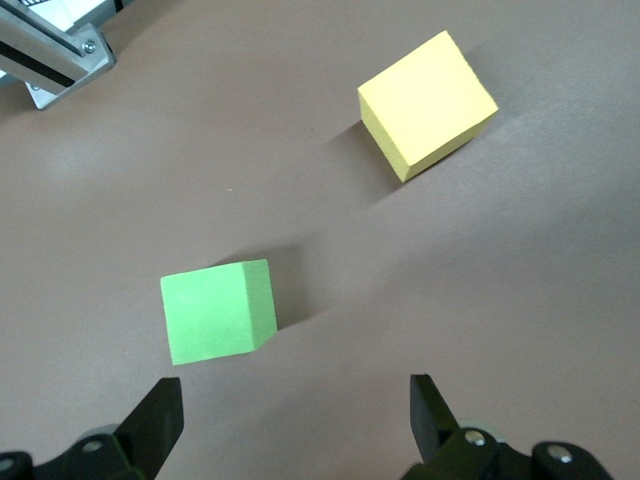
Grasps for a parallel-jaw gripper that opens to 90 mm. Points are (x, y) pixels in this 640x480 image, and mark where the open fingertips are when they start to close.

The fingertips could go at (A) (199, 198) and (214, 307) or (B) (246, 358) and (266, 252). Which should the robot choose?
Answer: B

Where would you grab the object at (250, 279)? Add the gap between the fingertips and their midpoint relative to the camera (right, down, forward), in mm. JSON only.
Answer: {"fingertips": [[218, 252], [230, 362]], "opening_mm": 81, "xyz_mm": [-72, 48, 283]}

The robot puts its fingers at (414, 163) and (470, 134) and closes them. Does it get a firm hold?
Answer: No

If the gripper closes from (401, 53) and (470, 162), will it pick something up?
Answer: Yes

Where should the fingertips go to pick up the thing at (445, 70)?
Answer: [[378, 69], [455, 170]]

